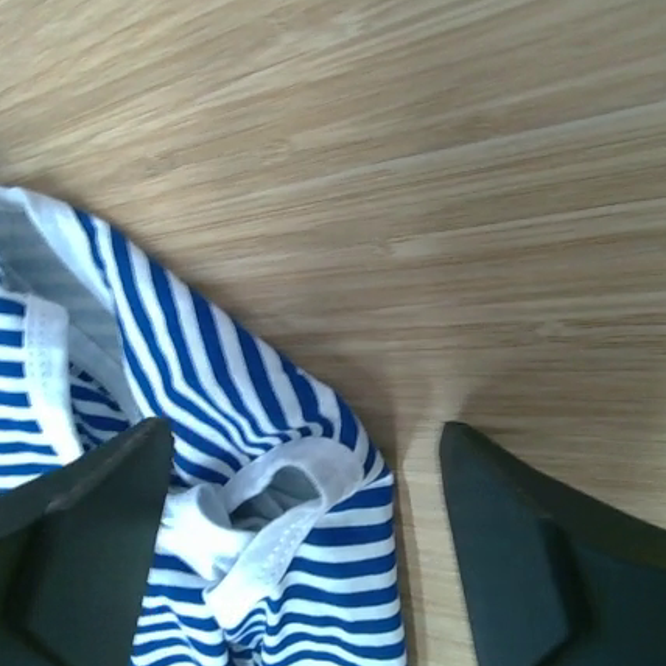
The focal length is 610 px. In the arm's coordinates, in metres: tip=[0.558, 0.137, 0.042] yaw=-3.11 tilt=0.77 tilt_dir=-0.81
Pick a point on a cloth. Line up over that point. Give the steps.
Cloth: pixel (271, 627)
Where the gripper would land: (322, 415)
Gap right in the image ~ -0.015 m
Gap up in the image ~ -0.073 m
Image right, in the arm's axes = (cos(yaw), sin(yaw)) = (cos(-3.11), sin(-3.11)) = (-1.000, -0.032)
Image up, in the arm's axes = (-sin(yaw), cos(yaw)) = (0.032, -1.000)
Move = gap right * image right + gap up * image up = -0.015 * (-1.000, -0.032) + (-0.073) * (0.032, -1.000) = (0.013, 0.073) m
Target = tip + move = (0.558, 0.137) + (0.013, 0.073) = (0.571, 0.210) m
Length of the move = sqrt(0.013**2 + 0.073**2) = 0.074 m
Already lined up (within 0.02 m)? 0.074 >= 0.02, so no
